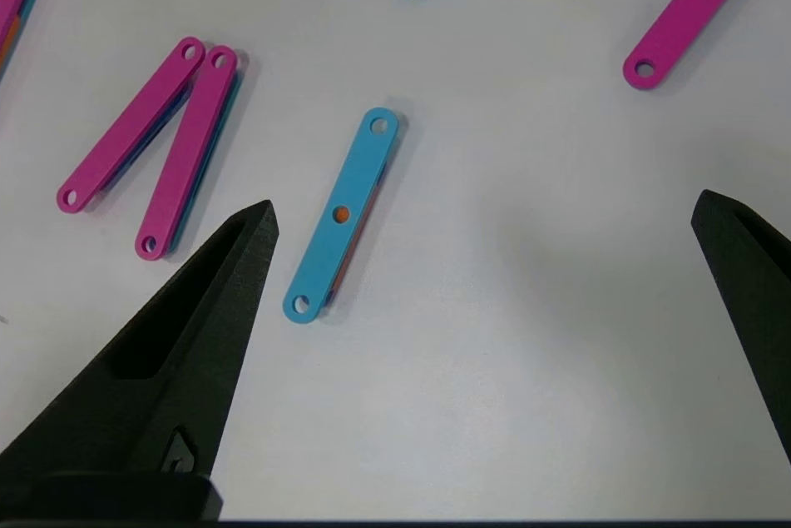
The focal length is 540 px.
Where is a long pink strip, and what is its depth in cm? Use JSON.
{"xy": [112, 150], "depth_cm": 31.7}
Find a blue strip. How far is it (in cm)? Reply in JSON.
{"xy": [371, 146], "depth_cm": 28.1}
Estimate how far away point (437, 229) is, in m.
0.279
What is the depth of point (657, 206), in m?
0.258
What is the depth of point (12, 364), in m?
0.325
